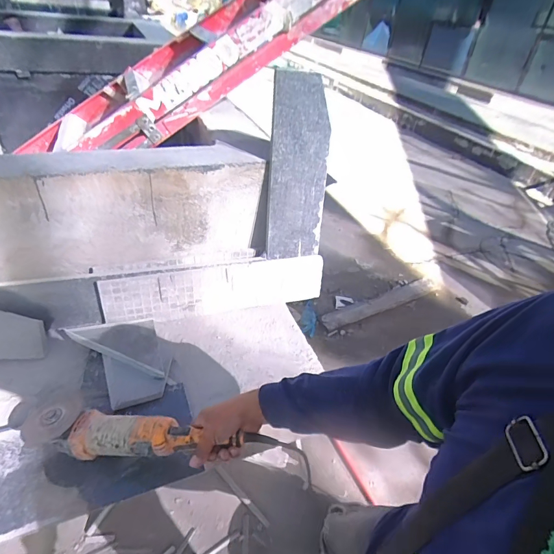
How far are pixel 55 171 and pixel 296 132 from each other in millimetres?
544

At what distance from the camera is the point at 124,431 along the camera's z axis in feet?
2.02

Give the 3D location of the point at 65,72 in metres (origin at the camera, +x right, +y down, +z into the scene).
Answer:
(-1.151, -1.115, 1.992)

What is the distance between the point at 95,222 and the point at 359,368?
2.254ft

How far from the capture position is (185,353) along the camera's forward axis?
2.953ft

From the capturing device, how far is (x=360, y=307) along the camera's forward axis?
7.213ft

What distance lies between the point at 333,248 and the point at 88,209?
1.98 m

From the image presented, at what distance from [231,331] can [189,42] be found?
1.09 metres

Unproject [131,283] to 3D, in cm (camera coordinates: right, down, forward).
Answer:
(-36.2, 1.5, 90.9)

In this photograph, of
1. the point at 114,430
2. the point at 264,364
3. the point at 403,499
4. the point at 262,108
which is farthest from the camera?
the point at 403,499

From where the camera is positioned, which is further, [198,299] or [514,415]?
[198,299]

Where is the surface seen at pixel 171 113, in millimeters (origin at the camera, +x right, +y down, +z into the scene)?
(-331, -514, 1147)

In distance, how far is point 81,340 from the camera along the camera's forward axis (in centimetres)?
84.2

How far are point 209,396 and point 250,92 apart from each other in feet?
3.10

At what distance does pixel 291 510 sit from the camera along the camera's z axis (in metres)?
1.31

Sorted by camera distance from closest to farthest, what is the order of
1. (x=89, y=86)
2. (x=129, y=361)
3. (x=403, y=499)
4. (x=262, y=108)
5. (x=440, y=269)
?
(x=129, y=361), (x=262, y=108), (x=403, y=499), (x=89, y=86), (x=440, y=269)

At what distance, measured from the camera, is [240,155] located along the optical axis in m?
0.91

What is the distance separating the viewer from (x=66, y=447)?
25.43 inches

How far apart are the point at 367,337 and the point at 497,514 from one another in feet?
6.20

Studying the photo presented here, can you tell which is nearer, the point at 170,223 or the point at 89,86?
the point at 170,223

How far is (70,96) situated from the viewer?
2.08 metres

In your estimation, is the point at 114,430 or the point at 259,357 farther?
the point at 259,357

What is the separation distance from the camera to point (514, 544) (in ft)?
0.66
